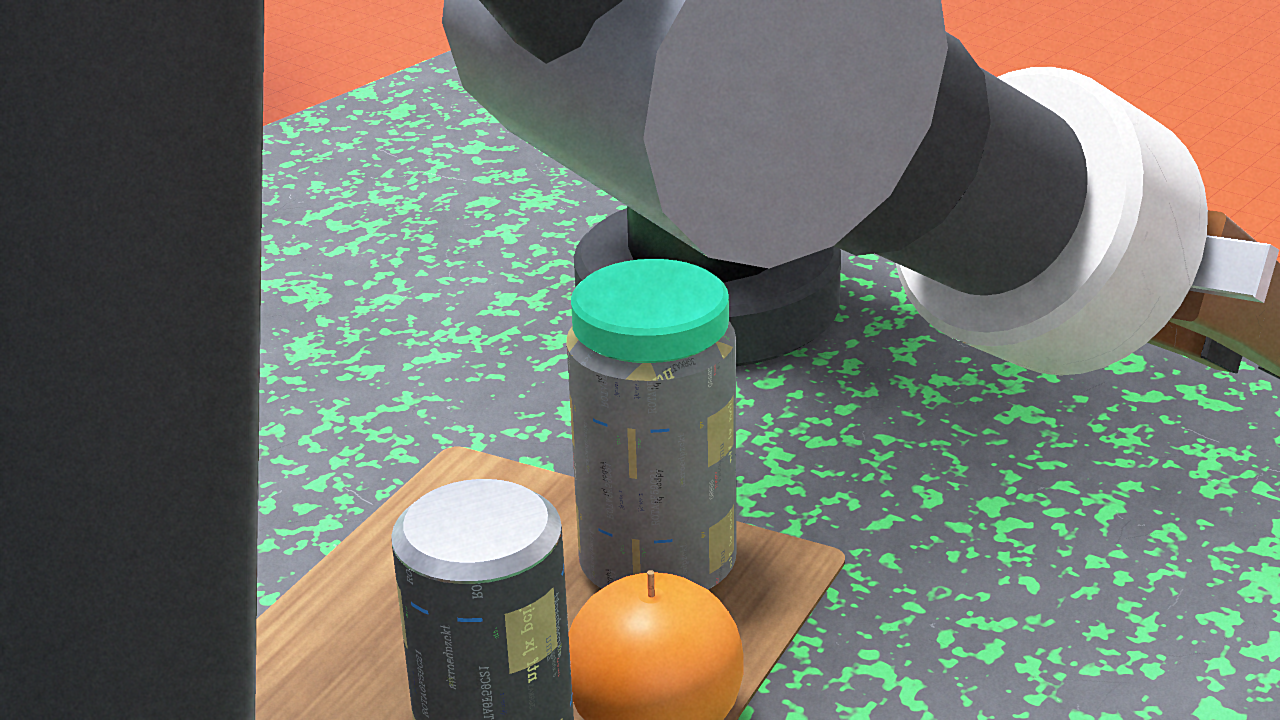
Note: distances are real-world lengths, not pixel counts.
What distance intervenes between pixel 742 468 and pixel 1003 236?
0.416m

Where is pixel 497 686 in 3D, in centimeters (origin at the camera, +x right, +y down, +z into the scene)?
(-4.4, 10.2, 56.3)

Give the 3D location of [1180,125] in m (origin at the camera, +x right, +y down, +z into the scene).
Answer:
(0.884, -0.384, 2.957)

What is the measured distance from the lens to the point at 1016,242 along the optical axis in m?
0.425

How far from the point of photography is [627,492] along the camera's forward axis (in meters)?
0.707

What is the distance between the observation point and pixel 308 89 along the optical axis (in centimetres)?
321.1

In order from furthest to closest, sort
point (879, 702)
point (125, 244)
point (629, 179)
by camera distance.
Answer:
point (879, 702) → point (629, 179) → point (125, 244)

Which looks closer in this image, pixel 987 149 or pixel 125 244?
pixel 125 244

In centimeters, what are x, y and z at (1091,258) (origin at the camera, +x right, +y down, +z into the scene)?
(10.8, -2.4, 43.3)

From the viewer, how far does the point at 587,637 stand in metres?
0.642

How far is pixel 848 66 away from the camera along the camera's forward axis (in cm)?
34.7

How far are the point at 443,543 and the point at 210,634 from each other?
206mm

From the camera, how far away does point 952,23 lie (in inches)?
134.13

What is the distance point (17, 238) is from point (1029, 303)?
0.244 m

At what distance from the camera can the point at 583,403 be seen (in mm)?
700

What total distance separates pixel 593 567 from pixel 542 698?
167 millimetres

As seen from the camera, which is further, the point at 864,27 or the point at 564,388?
the point at 564,388

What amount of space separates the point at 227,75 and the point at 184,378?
2.15 inches

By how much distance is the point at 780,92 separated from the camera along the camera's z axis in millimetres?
340

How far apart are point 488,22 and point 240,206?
76mm

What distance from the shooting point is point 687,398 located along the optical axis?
27.04 inches

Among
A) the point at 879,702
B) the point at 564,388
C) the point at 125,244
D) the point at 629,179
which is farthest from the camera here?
the point at 564,388
